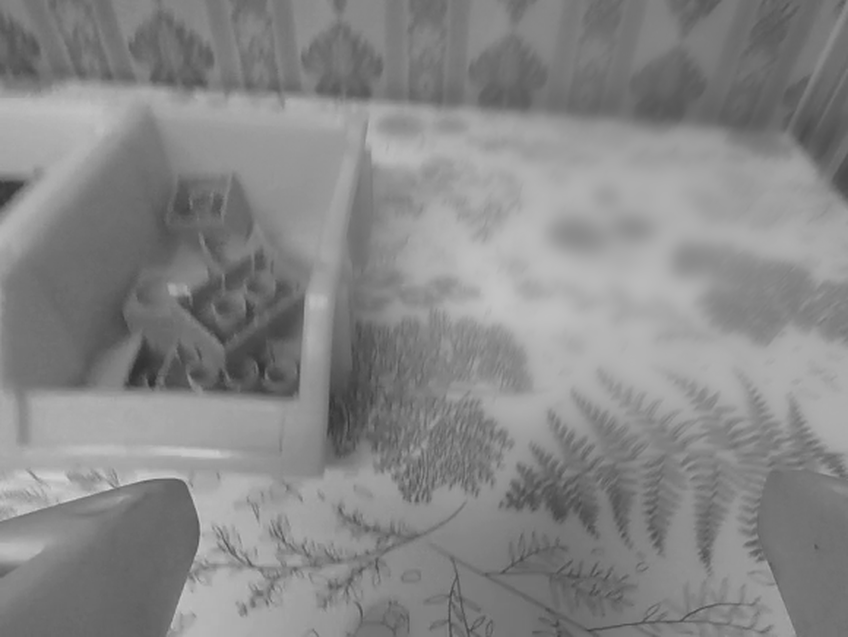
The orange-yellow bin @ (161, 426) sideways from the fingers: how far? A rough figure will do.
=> 11cm to the left
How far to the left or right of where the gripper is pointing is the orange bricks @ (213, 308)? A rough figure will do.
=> 11cm to the left
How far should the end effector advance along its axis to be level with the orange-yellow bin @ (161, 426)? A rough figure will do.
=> around 9cm
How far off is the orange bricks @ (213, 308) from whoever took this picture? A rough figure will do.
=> around 23cm
